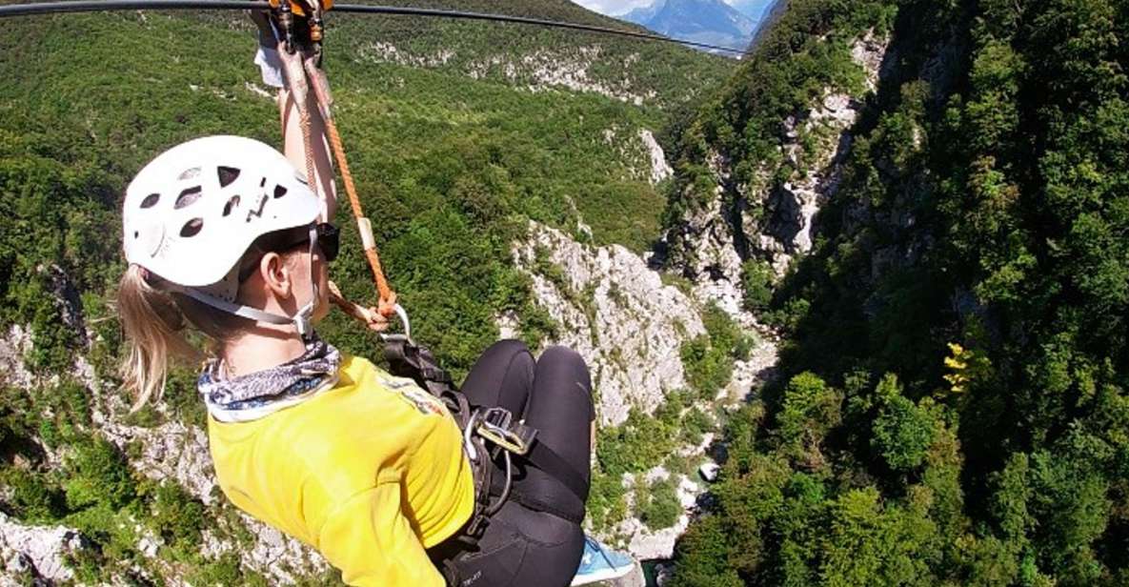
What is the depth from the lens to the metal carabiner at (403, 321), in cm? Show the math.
Edges: (394, 304), (415, 345)
Physical size across the line of sight: about 17.4 cm
Size in pixels = sqrt((415 - 394)^2 + (345 - 304)^2) = 46 px
Focal length: about 740 px
Depth = focal length * physical size / size in pixels = 740 * 17.4 / 46 = 279.9 cm
